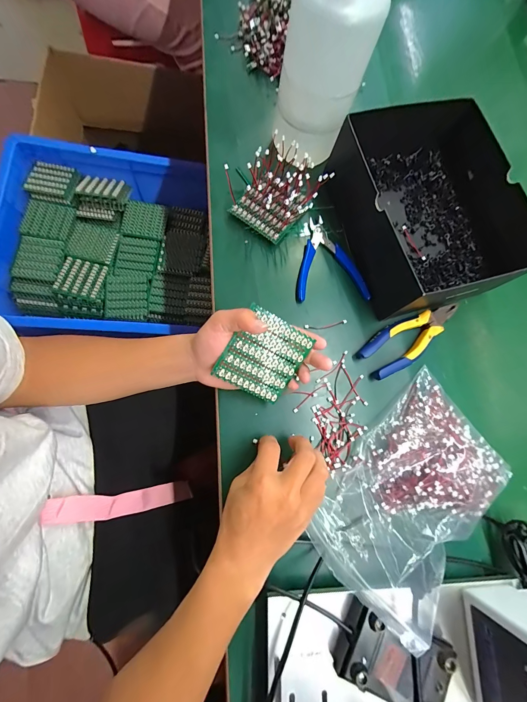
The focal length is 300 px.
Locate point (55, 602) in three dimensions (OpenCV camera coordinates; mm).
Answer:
(-251, 303, 356)

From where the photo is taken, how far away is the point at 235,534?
0.265 m

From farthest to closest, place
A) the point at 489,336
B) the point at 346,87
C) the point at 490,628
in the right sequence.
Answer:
the point at 489,336
the point at 346,87
the point at 490,628

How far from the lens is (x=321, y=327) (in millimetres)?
386

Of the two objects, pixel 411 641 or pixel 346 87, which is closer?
pixel 411 641

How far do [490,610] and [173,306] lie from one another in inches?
24.45

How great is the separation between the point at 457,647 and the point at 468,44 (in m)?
1.037

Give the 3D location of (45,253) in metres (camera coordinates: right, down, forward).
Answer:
(-0.430, -0.193, 0.582)

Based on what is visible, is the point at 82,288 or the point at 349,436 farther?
the point at 82,288

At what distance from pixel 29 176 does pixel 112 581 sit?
75.0 centimetres

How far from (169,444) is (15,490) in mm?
207

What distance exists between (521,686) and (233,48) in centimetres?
82.9

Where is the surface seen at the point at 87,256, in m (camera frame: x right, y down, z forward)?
(-0.358, -0.193, 0.602)

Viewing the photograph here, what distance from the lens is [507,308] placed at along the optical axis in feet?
2.381

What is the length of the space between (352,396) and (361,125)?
0.341m

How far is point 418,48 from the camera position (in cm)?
59.3

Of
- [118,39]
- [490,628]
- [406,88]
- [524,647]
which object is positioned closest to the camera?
[524,647]

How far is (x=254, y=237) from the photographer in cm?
40.1

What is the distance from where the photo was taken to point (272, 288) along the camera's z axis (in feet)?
1.312

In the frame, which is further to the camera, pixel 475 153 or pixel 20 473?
pixel 475 153

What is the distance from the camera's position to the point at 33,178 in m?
0.602

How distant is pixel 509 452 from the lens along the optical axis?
759 millimetres

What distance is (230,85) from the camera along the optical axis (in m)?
0.454
